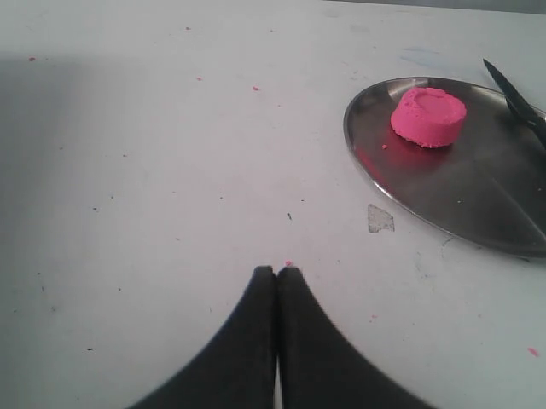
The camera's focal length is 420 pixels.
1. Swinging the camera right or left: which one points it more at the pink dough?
Right
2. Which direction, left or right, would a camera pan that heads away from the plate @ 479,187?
Left
